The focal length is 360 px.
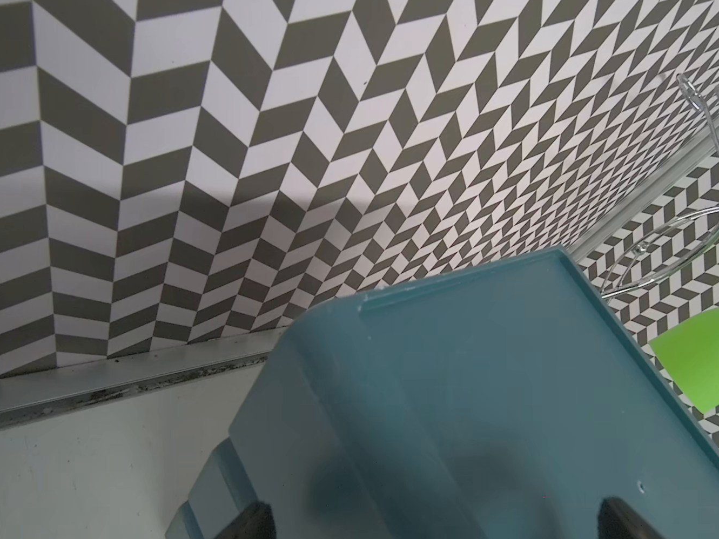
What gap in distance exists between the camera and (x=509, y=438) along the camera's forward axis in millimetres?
106

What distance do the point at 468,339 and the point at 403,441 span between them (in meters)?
0.052

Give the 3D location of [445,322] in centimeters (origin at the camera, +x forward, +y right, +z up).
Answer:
(12.0, 3.0, -1.7)

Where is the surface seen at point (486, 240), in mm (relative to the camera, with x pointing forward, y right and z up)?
(461, 169, 34)

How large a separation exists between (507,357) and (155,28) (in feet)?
0.573

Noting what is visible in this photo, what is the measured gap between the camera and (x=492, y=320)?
136 mm

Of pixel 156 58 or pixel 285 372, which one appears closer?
pixel 285 372

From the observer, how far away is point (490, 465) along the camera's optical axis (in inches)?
3.79

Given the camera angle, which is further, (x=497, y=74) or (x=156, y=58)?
(x=497, y=74)

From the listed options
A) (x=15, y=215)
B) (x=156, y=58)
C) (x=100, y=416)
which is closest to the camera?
(x=156, y=58)

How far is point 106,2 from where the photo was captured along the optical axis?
0.465 feet

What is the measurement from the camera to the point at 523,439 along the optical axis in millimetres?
109

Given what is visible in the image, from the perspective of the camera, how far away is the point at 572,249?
71.6 centimetres

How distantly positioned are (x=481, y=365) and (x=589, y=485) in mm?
54

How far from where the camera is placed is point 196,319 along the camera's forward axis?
1.016 feet

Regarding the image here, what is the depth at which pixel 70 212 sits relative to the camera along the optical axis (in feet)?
0.640

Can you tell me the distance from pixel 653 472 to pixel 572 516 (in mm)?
67

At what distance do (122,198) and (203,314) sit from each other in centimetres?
12.7

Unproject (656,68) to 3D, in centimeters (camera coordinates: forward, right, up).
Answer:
(33.9, 29.7, 18.9)

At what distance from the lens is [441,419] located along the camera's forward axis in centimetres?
9.7

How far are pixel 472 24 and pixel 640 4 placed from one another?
0.161 m

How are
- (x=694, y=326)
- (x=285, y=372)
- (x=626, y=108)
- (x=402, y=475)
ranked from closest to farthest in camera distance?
1. (x=402, y=475)
2. (x=285, y=372)
3. (x=694, y=326)
4. (x=626, y=108)

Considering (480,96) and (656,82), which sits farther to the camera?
(656,82)
